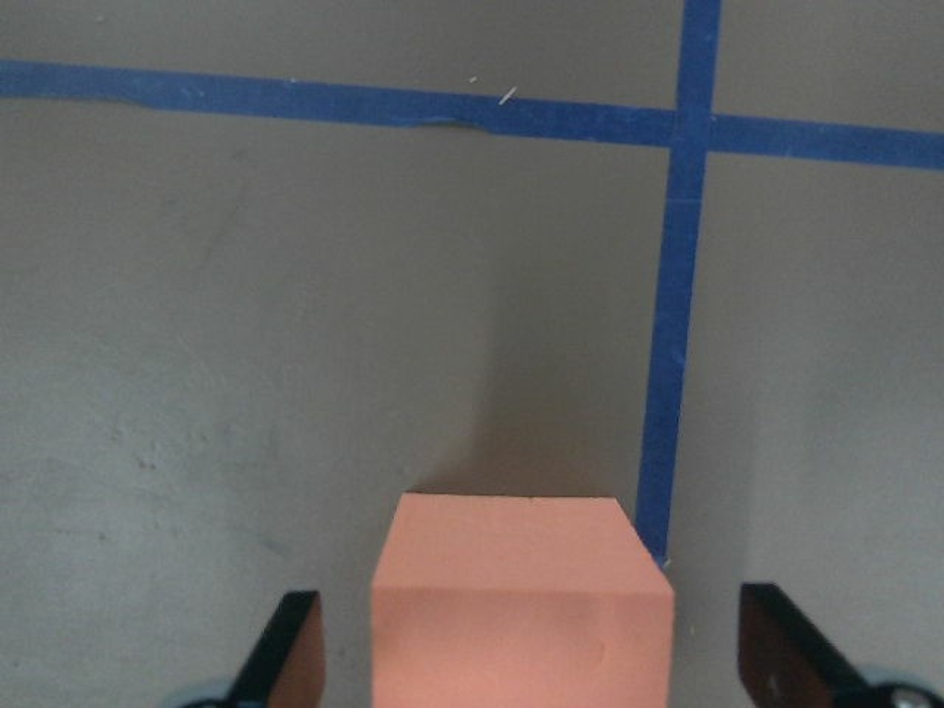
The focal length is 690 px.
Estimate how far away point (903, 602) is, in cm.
19.9
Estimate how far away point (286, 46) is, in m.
0.180
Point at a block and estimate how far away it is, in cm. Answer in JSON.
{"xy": [512, 601], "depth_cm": 13.6}
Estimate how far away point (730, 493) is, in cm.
19.5
